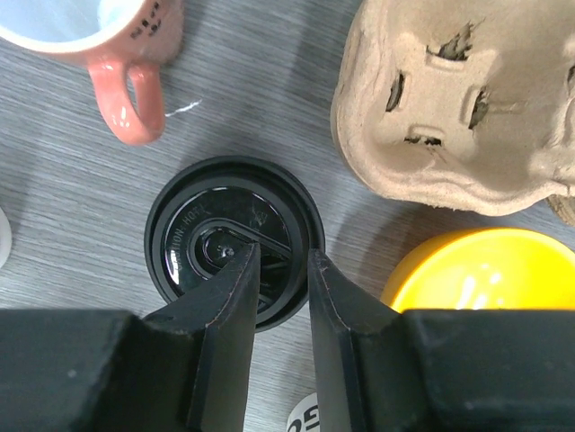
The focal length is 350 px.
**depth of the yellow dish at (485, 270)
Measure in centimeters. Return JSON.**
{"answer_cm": 19.7}

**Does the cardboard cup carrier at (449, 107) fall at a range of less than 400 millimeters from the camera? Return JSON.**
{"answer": true}

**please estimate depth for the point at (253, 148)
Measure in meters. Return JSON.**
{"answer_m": 0.206}

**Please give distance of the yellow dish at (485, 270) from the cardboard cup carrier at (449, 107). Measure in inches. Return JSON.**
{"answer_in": 3.6}

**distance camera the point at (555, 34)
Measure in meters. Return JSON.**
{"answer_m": 0.155}

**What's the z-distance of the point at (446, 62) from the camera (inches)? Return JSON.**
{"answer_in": 7.0}

